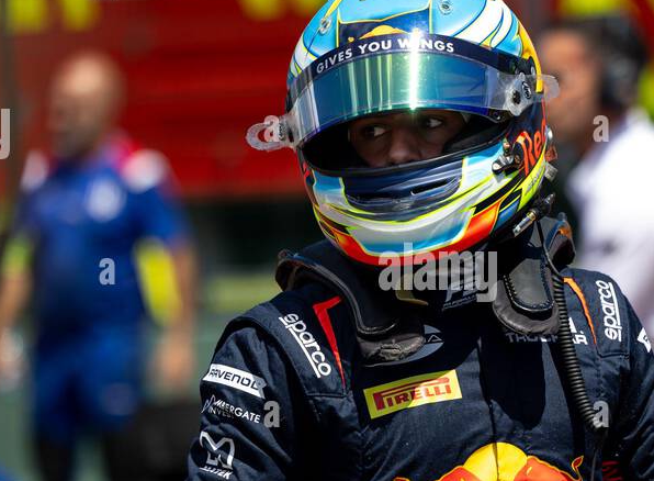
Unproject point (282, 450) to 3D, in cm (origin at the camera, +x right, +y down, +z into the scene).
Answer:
(-6, 26, 232)

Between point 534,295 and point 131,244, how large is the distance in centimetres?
405

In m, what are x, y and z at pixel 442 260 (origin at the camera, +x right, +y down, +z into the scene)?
(0.15, 0.03, 2.38)

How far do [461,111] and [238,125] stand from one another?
7.72 m

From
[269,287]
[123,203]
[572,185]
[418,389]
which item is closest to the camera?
[418,389]

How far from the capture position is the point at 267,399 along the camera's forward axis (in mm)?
2317

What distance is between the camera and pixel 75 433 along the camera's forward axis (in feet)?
20.8

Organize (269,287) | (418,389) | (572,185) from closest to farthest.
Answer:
(418,389) < (572,185) < (269,287)

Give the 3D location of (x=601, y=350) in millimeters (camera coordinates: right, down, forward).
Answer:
(361, 144, 2406)

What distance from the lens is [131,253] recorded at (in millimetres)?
6325

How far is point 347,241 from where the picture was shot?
2.38 meters

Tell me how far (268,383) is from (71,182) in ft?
13.7

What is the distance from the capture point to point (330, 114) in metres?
2.40

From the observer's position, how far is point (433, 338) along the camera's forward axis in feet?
7.75

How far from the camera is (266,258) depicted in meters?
10.1

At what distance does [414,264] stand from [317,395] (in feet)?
0.69

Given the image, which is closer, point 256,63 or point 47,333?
point 47,333

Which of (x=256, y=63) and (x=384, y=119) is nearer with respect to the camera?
(x=384, y=119)

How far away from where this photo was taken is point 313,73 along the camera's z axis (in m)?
2.42

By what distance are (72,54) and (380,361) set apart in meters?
8.25

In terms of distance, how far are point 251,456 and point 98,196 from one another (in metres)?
4.10

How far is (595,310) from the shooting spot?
2448 millimetres

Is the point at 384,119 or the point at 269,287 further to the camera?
the point at 269,287
